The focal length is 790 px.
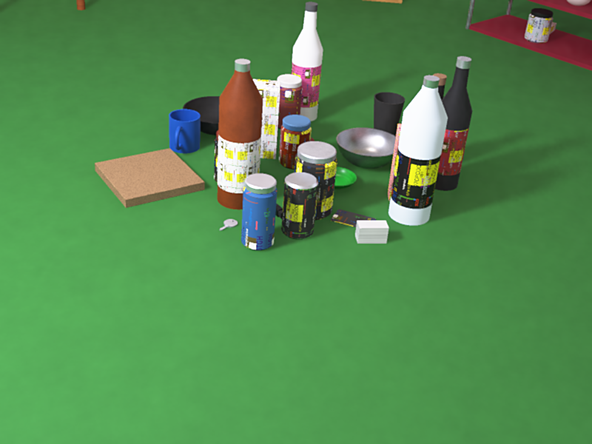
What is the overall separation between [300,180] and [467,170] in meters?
0.542

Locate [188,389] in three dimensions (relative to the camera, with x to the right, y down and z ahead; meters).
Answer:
(-0.164, 0.256, 1.212)

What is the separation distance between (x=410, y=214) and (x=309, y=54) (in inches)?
22.11

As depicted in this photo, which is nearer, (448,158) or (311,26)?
(448,158)

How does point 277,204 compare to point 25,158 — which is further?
point 25,158

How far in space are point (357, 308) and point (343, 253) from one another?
17.7 centimetres

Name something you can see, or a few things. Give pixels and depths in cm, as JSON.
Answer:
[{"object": "jar", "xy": [289, 97], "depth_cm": 198.2}, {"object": "cup", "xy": [388, 111], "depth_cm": 196.3}]

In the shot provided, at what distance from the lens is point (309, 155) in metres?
1.596

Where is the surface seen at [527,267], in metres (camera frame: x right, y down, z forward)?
(0.456, 0.090, 1.567)

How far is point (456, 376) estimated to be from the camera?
1280 mm

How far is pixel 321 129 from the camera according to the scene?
205.7 centimetres

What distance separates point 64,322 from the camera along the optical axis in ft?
4.353

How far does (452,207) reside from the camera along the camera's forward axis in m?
1.752

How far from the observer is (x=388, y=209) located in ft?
5.665

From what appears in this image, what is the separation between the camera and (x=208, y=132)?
1.946 meters

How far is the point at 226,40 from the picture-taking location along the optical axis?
2598mm

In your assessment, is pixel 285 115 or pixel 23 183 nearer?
pixel 23 183

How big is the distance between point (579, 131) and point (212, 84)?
1.026m
